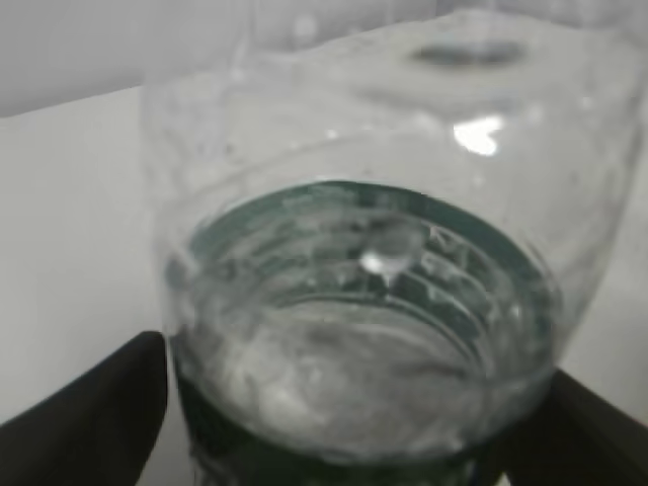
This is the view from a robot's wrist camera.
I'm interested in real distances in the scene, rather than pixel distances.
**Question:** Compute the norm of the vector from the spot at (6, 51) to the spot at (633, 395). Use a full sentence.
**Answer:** The spot at (6, 51) and the spot at (633, 395) sit about 36.8 centimetres from each other.

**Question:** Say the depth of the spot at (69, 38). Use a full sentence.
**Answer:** Measured from the camera, the spot at (69, 38) is 33.3 centimetres away.

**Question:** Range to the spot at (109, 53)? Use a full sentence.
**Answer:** In camera coordinates, the spot at (109, 53) has a depth of 35.7 centimetres.

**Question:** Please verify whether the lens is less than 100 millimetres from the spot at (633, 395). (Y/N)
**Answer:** N

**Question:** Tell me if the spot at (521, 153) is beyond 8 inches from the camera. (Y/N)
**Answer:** Y

